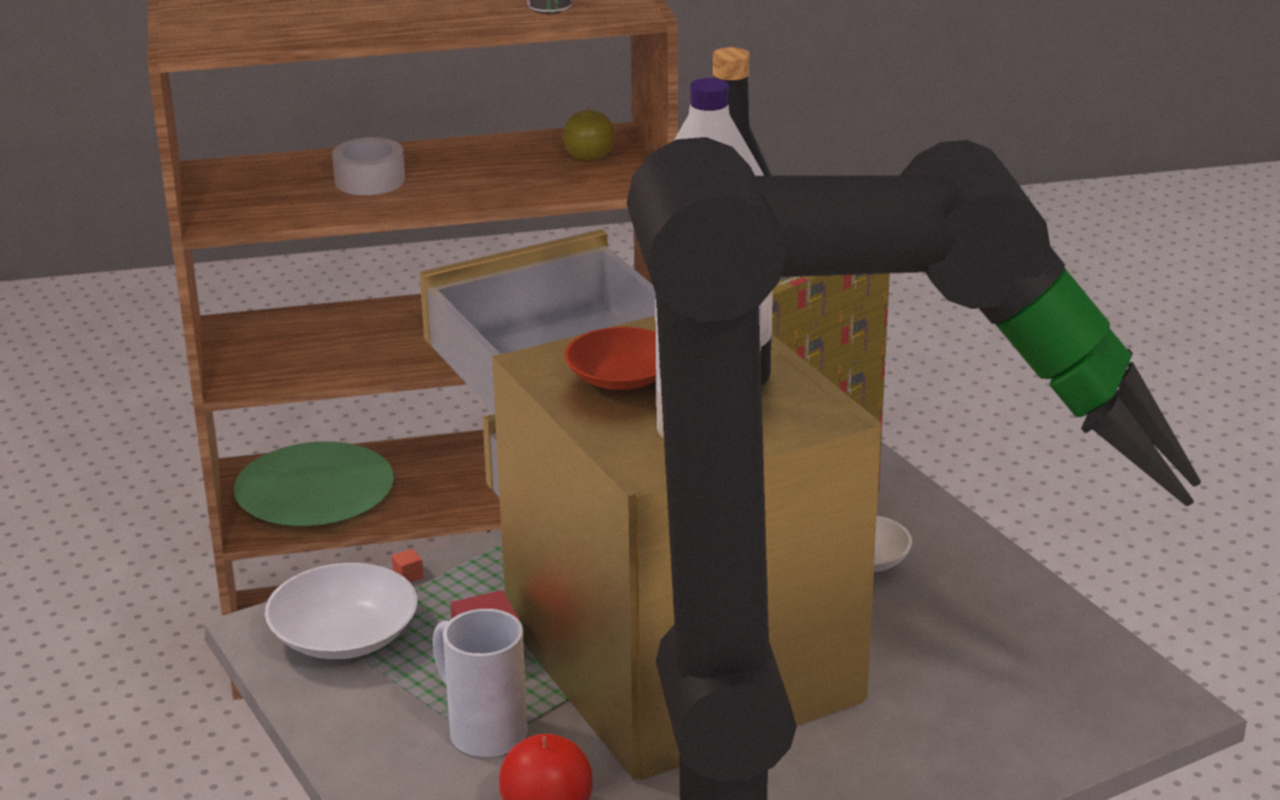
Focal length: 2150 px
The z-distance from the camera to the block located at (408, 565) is 2.2 m.
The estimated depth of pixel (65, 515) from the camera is 4.0 m.
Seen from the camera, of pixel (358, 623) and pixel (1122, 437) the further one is pixel (358, 623).
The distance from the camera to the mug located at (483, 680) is 1.9 m.
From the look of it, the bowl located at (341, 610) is 2.1 m from the camera.
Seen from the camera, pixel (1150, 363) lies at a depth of 4.4 m.
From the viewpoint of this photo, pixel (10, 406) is 4.3 m away.
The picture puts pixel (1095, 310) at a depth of 1.6 m.
